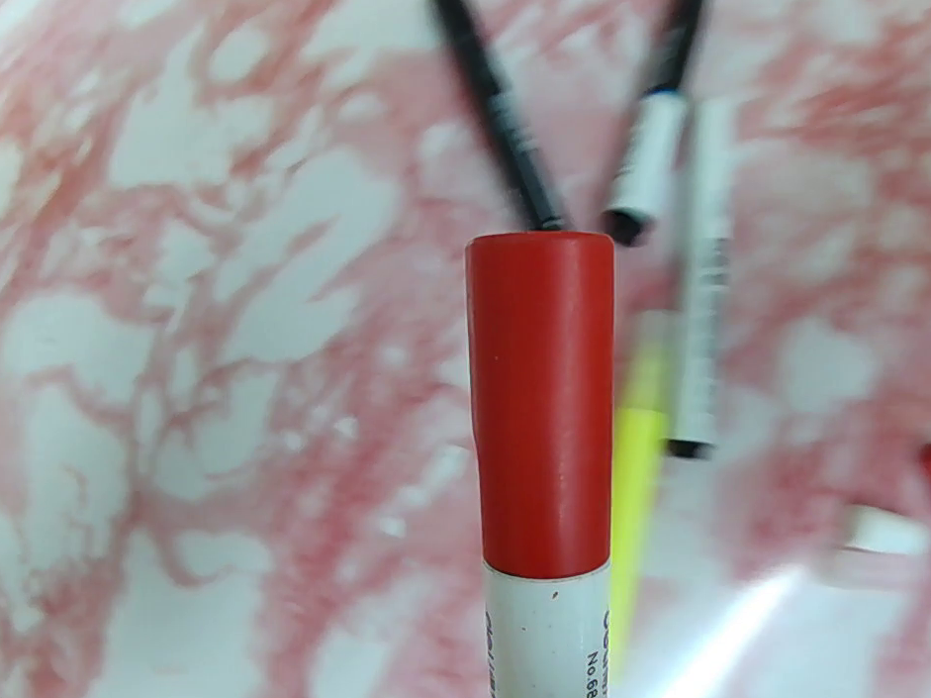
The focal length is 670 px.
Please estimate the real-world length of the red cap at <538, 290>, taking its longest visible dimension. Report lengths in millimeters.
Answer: About 37 millimeters, I think.
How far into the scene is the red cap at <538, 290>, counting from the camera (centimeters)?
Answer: Estimated at 6.8 centimeters.
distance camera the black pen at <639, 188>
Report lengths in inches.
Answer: 9.0 inches or so.
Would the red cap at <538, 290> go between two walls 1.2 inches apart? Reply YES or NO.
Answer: YES
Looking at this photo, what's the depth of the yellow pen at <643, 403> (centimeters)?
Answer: It's about 22.5 centimeters away.
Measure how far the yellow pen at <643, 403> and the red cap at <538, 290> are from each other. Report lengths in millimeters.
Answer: Somewhere around 160 millimeters.
